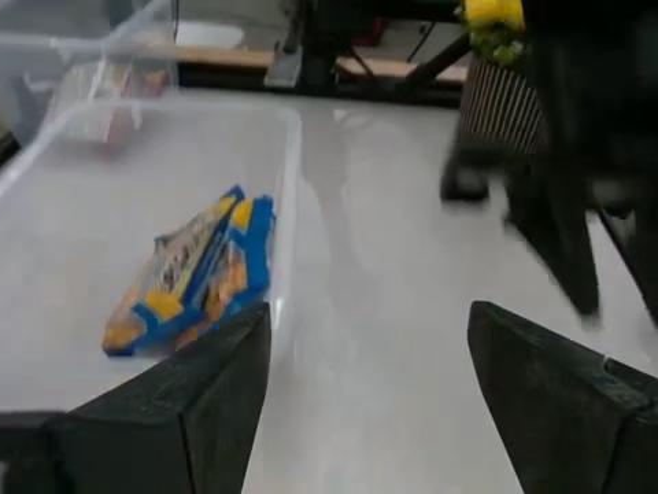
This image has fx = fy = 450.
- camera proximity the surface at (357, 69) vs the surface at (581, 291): surface at (581, 291)
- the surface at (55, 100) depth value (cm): 50.6
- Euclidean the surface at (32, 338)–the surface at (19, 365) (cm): 2.7
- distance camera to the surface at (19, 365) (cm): 35.0
